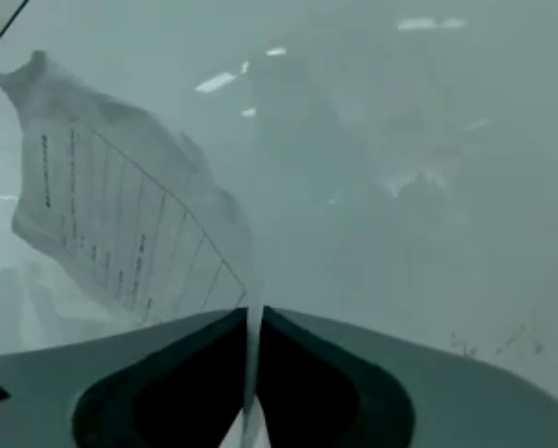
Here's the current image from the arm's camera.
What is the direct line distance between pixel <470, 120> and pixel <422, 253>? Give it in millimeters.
approx 85 mm
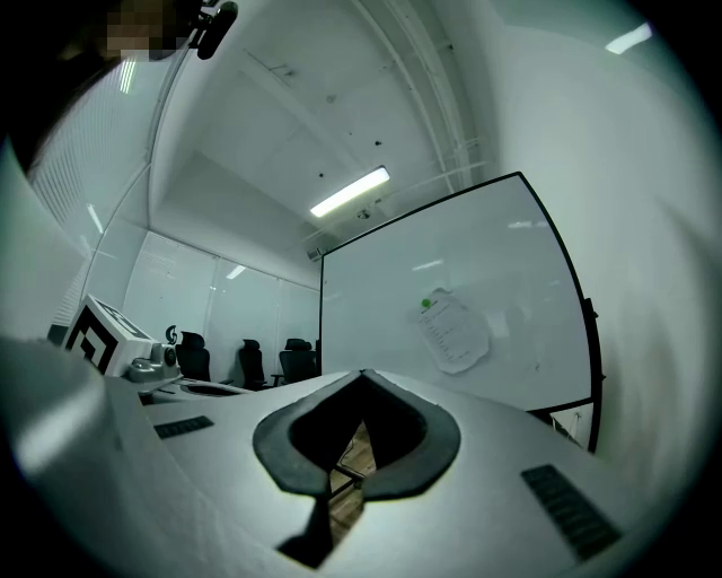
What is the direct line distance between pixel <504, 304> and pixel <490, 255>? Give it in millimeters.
approx 184 mm
